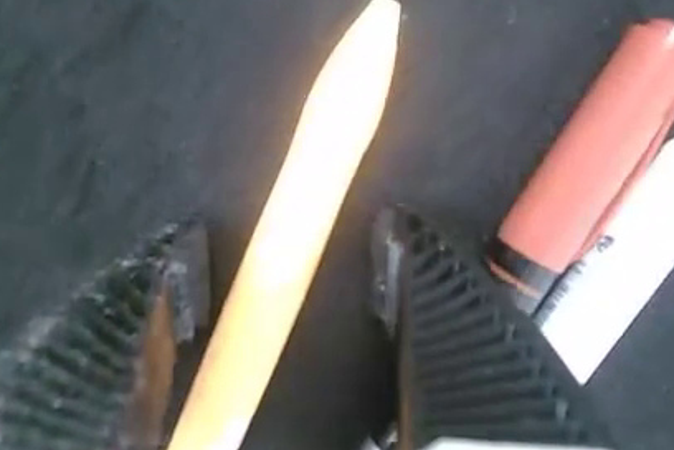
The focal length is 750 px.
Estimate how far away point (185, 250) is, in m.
0.114
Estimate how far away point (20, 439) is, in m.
0.083
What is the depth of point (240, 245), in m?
0.122
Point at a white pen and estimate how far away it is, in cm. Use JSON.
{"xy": [643, 234], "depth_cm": 12.1}
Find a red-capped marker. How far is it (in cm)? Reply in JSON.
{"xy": [593, 159], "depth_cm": 11.7}
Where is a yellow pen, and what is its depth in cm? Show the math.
Location: (321, 134)
Edges: (240, 263), (308, 288)
Size in the image = √((308 − 240)² + (288 − 263)²) = 72 px
True size ≈ 1.1 cm
Depth = focal length × true size / size in the image = 750 × 1.1 / 72 = 11.5 cm
